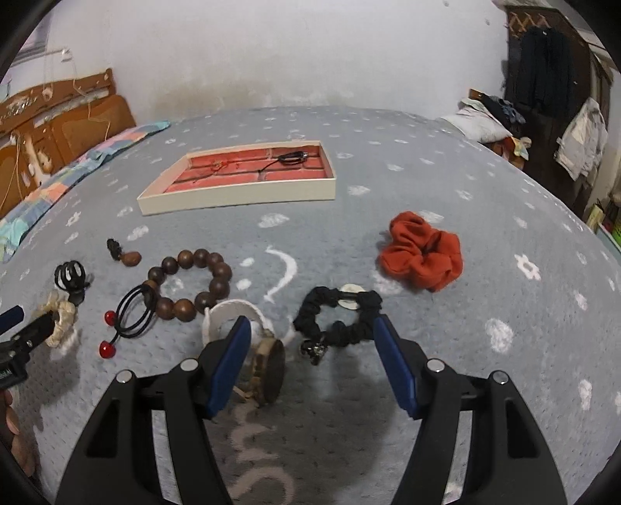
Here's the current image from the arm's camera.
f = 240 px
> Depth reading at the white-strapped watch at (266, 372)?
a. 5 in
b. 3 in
a
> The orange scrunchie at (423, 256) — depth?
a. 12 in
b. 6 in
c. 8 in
c
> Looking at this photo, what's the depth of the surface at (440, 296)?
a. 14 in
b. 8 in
b
